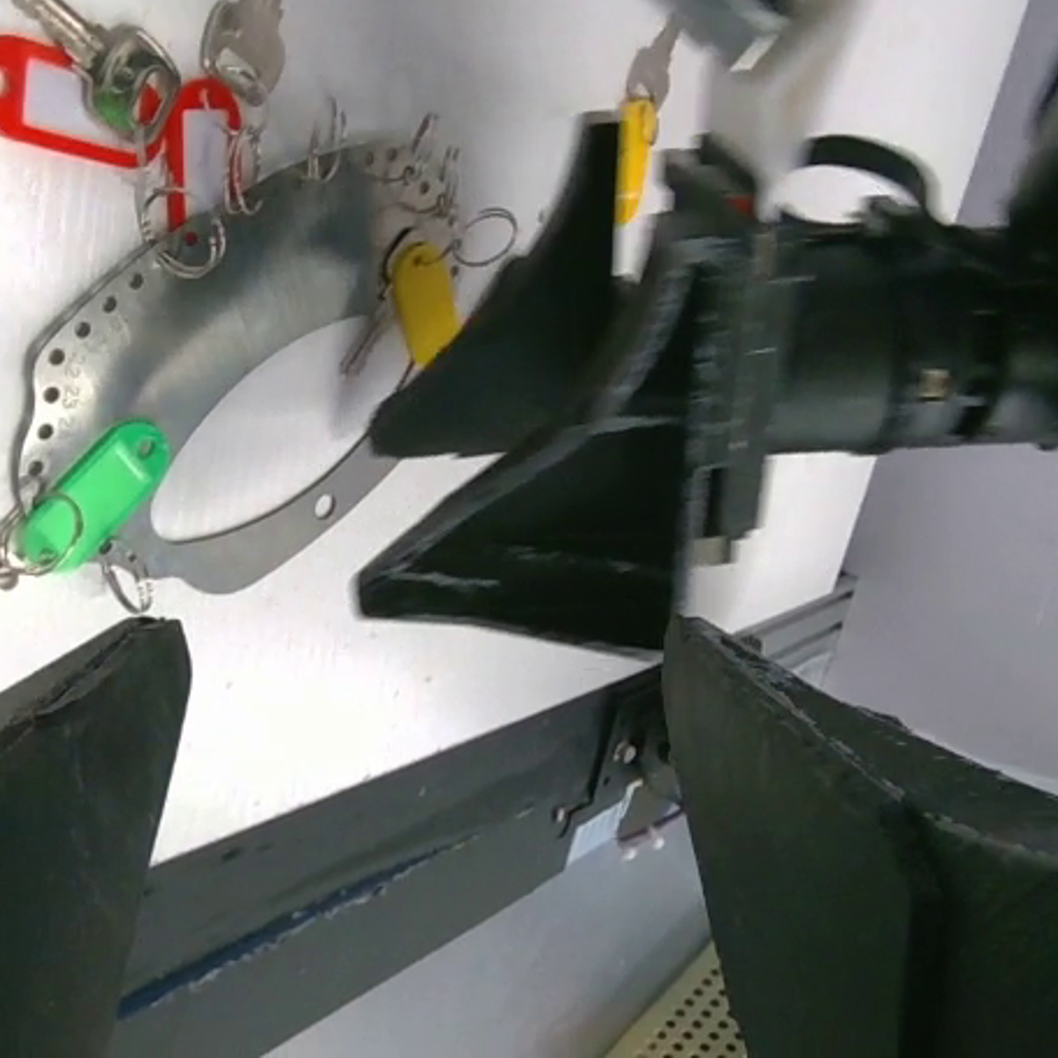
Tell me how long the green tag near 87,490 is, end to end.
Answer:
I make the green tag near 87,490 about 51 millimetres.
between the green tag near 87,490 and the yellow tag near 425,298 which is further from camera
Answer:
The yellow tag is the more distant one.
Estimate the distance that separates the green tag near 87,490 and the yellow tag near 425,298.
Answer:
I'd say 132 millimetres.
